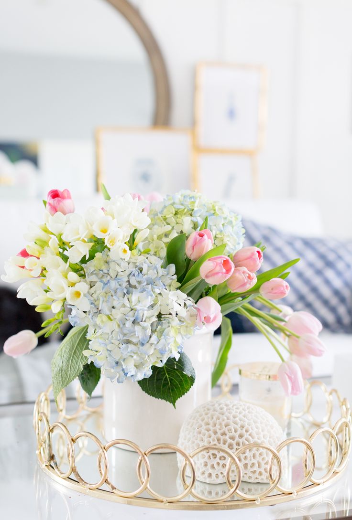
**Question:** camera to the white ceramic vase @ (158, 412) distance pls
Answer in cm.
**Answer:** It's 111.2 cm away.

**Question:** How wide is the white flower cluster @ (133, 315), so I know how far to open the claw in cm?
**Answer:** Best guess: 15.0 cm.

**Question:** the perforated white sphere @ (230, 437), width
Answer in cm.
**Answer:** Approximately 12.9 cm.

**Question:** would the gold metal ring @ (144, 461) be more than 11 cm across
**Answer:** no

